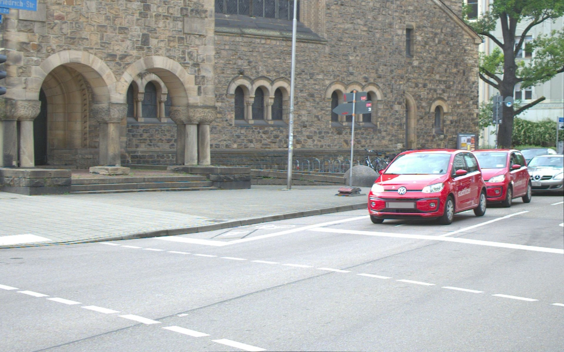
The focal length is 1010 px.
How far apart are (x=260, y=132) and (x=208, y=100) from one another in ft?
34.2

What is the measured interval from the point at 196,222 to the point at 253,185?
10742mm

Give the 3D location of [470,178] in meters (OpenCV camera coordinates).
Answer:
(3.83, 0.13, 20.27)

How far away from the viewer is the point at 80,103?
34666mm

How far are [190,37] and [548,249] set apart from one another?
17764 mm

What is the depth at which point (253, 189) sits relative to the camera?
30.2m

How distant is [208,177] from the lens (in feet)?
98.4

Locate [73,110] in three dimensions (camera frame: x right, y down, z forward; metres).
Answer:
(-7.13, -2.13, 34.76)

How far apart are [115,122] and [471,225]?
44.7ft

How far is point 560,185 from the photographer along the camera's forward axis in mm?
30915

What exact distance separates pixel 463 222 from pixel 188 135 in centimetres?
1321

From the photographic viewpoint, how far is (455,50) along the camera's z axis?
166 feet

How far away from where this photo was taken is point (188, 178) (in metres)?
29.6

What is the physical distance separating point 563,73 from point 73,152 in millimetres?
43700

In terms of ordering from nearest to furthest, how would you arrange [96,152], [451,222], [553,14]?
[451,222] → [96,152] → [553,14]

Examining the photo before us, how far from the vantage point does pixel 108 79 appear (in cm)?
2935

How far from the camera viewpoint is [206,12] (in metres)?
31.1

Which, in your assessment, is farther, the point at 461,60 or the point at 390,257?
the point at 461,60

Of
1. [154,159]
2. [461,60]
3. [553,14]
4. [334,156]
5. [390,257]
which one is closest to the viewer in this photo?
[390,257]

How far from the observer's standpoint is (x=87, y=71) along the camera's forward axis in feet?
114

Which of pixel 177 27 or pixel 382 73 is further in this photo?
pixel 382 73

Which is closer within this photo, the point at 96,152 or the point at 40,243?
the point at 40,243

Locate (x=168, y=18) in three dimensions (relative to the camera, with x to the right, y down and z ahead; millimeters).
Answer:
(-3359, -4604, 30257)
